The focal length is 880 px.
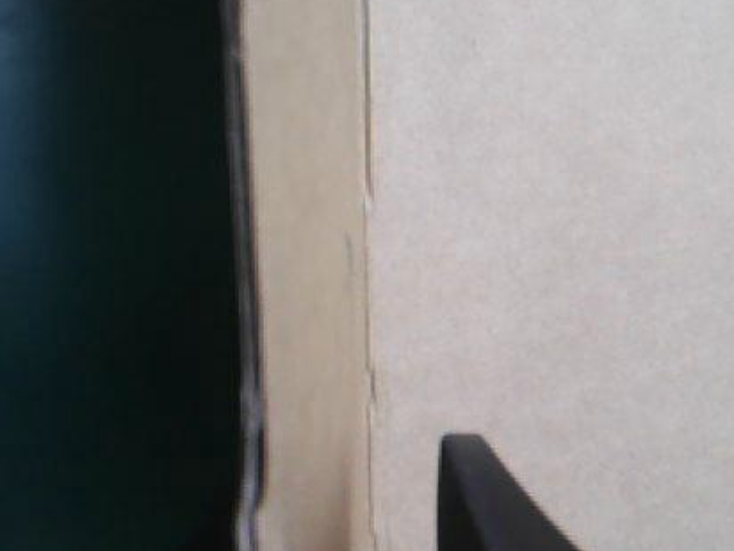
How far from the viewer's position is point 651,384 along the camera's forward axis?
206 millimetres

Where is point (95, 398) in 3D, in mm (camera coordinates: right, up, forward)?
(-46, -21, 151)

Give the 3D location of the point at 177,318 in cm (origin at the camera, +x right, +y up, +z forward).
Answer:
(-3.3, -0.8, 15.5)

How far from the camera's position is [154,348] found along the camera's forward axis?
0.505 ft

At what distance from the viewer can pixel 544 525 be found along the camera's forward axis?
9.2 centimetres

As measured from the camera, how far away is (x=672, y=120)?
0.646ft

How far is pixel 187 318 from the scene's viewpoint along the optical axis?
0.156 m

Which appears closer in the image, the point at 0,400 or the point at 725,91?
the point at 0,400

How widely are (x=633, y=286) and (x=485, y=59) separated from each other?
2.48 inches

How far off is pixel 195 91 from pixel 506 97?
64mm

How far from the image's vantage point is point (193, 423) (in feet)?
0.521

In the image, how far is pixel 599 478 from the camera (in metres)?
0.203

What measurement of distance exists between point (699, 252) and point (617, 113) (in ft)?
0.133

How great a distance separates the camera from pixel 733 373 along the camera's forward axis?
21.6 centimetres

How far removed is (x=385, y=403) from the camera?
17.6cm

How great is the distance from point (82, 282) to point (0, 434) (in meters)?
0.028

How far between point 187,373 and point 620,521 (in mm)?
112

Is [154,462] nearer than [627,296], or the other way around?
[154,462]

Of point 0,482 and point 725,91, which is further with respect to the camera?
point 725,91

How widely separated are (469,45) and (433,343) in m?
0.060

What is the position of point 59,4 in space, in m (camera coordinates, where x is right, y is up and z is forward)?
(-0.049, 0.043, 0.140)
